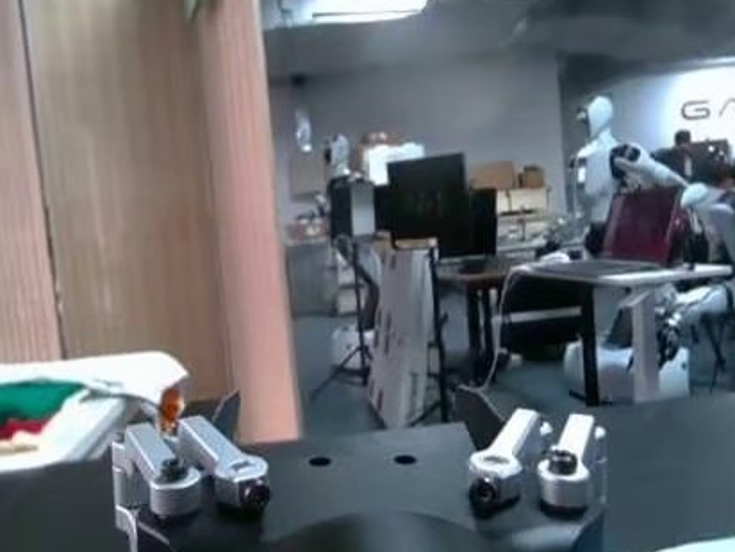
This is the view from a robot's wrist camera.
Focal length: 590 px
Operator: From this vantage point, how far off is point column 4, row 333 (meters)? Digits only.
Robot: 1.72
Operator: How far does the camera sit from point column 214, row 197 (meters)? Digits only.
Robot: 1.87
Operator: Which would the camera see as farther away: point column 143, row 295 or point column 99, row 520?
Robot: point column 143, row 295
